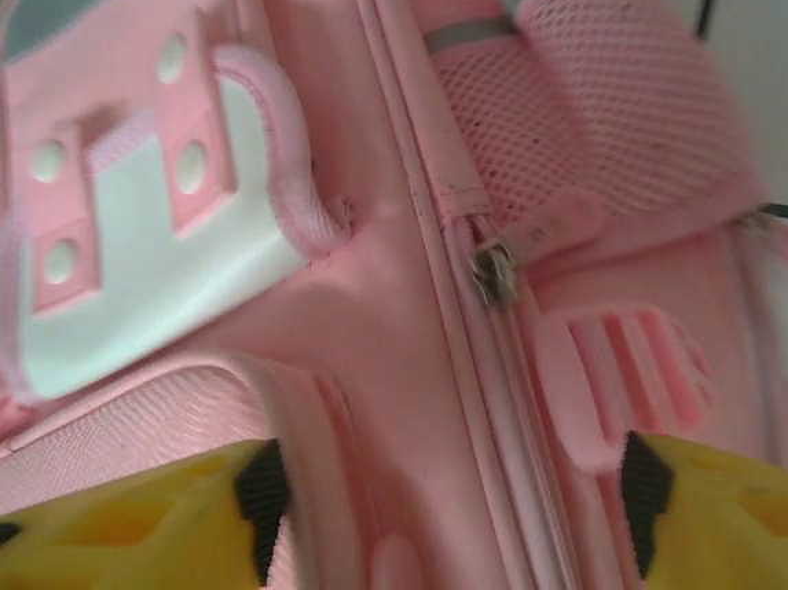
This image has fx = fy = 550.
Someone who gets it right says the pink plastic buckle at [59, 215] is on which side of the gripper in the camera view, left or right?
left
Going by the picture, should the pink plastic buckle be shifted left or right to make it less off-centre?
right
